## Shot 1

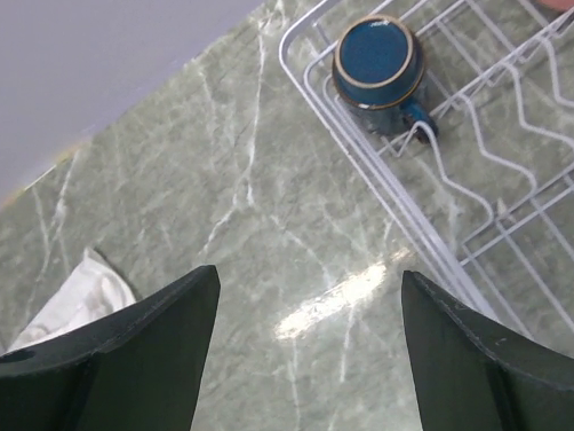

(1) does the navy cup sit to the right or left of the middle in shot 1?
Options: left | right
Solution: right
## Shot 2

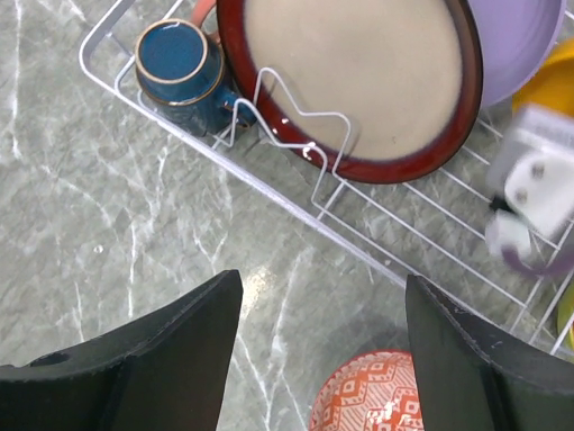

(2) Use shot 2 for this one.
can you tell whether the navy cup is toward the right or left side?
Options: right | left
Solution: left
